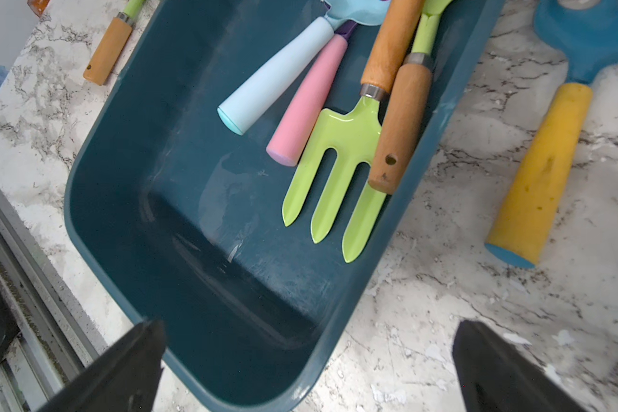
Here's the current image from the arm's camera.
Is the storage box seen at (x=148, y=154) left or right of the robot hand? The lateral correction needed for the storage box is to the left.
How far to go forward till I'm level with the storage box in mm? Ignoring sideways offset, the storage box is ahead of the fingertips along the tool axis by 209 millimetres.
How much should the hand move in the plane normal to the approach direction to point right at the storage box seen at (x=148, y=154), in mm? The in-plane displacement from the gripper axis to the storage box seen at (x=148, y=154) amounts to 146 millimetres left and 41 millimetres down.
